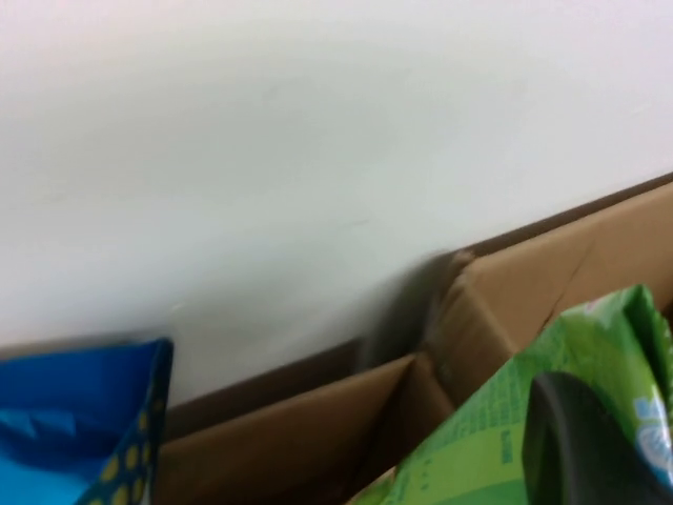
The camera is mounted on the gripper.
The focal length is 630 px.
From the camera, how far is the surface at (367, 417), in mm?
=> Around 300 mm.
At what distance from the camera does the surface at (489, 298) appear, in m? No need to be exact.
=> Maybe 0.29 m.
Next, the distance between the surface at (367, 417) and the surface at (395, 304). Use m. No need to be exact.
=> They're about 0.06 m apart.
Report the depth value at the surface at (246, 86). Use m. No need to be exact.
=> Estimated at 0.17 m.
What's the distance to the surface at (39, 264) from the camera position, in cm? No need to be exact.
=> About 18 cm.
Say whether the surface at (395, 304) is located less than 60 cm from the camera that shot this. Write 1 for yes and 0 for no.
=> 1
